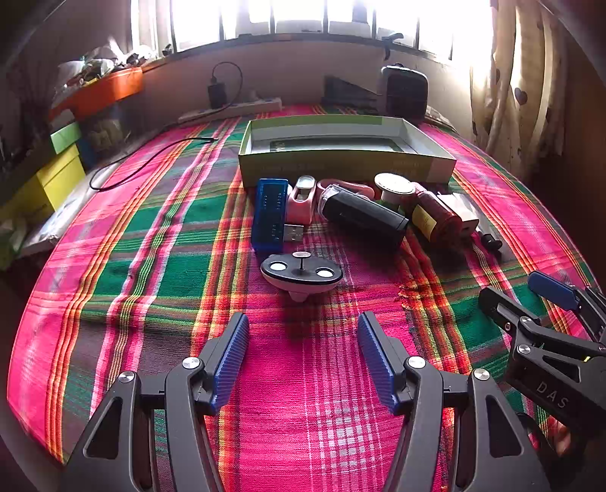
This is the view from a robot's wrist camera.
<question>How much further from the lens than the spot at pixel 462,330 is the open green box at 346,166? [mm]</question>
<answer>98 mm</answer>
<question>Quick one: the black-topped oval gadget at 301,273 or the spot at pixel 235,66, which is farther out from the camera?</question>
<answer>the spot at pixel 235,66</answer>
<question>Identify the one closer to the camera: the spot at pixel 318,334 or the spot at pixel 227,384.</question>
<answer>the spot at pixel 227,384</answer>
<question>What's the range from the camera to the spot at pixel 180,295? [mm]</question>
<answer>140 mm</answer>
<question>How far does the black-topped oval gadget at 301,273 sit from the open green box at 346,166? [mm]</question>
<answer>139 mm</answer>
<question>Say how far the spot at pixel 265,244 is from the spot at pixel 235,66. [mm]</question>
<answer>599 mm</answer>
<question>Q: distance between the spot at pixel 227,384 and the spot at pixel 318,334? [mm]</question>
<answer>59 mm</answer>
